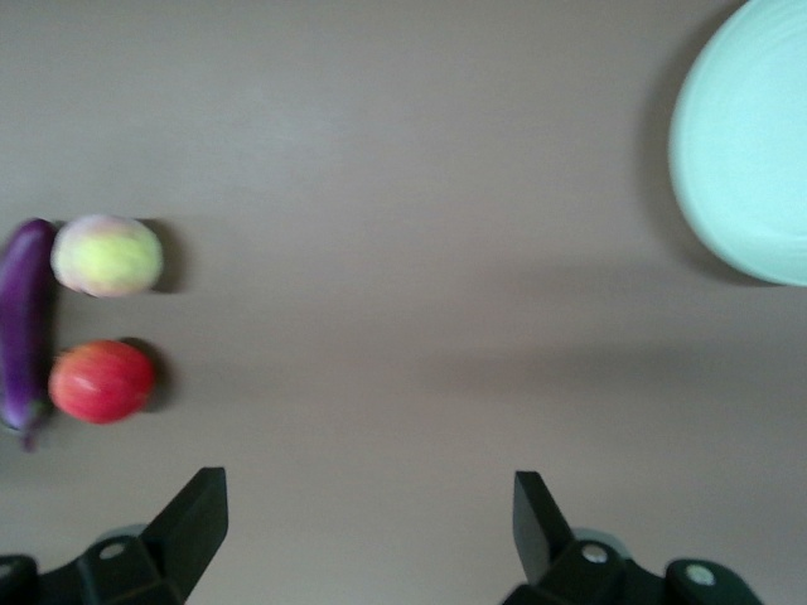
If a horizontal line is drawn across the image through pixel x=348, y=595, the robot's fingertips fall above it.
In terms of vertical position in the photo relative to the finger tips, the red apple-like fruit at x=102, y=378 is further up.
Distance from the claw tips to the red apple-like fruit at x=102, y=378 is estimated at 366 mm.
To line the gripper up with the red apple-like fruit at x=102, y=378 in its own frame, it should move 254 mm to the left and 36 mm down.
